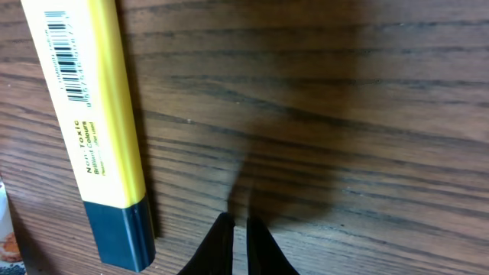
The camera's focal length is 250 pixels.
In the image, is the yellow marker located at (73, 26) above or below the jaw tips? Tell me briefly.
In the image, the yellow marker located at (73, 26) is above the jaw tips.
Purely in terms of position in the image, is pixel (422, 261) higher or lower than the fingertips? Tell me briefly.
In the image, pixel (422, 261) appears lower than the fingertips.
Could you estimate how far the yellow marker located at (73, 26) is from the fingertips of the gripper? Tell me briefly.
Distance is 8.7 cm.
